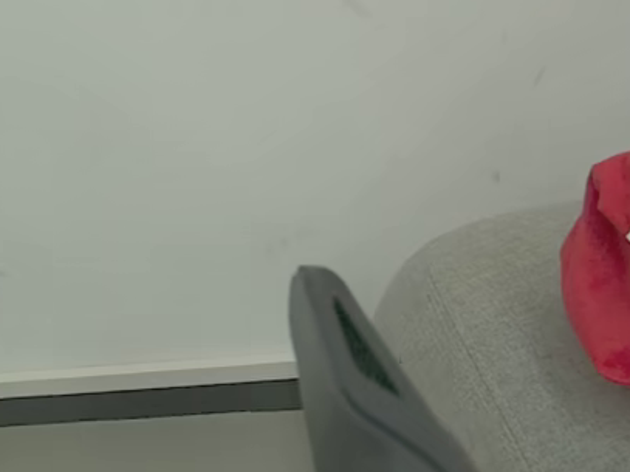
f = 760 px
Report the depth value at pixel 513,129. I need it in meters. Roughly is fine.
0.72 m
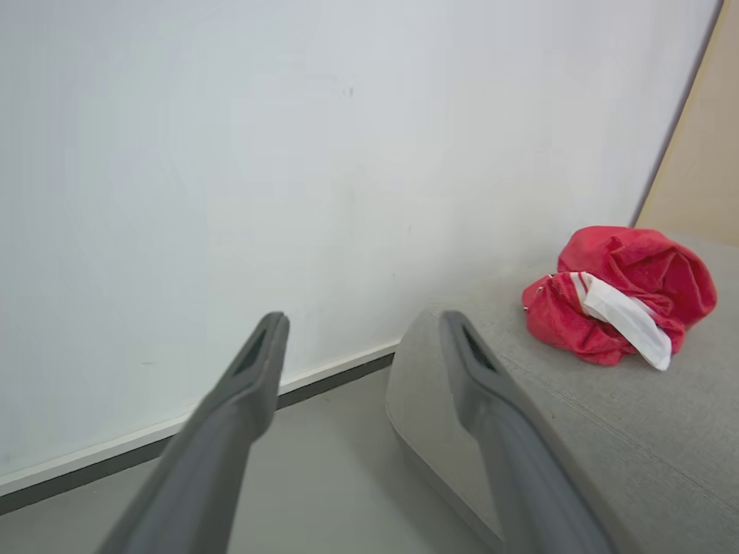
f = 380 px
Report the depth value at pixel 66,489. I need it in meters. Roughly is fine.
0.54 m
